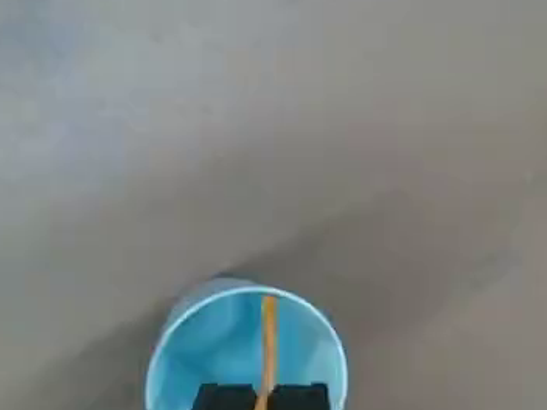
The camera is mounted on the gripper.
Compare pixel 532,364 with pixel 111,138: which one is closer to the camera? Pixel 111,138
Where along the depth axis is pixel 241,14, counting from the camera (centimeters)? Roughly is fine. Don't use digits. Twenty-nine centimetres
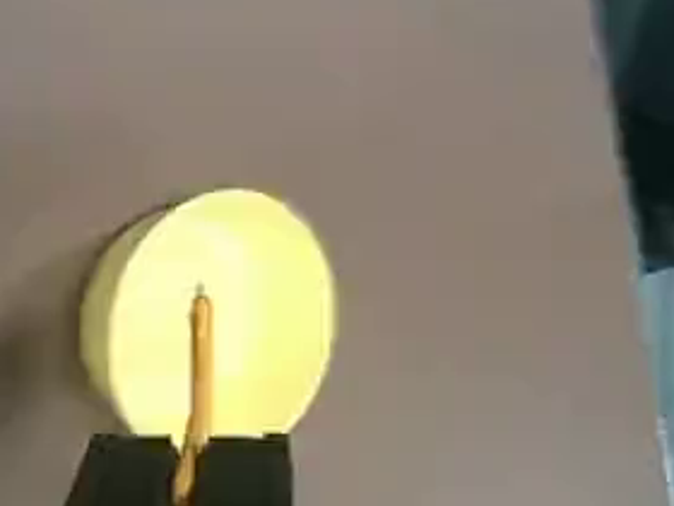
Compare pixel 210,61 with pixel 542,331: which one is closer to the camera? Pixel 210,61
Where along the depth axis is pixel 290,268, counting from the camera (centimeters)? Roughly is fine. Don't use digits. Forty-three centimetres
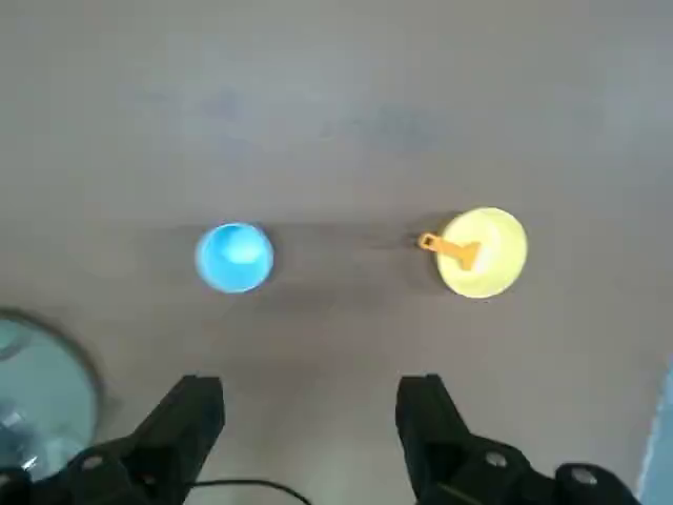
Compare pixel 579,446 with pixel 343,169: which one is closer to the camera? Pixel 343,169
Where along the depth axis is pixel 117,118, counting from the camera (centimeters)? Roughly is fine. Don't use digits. Forty-seven centimetres
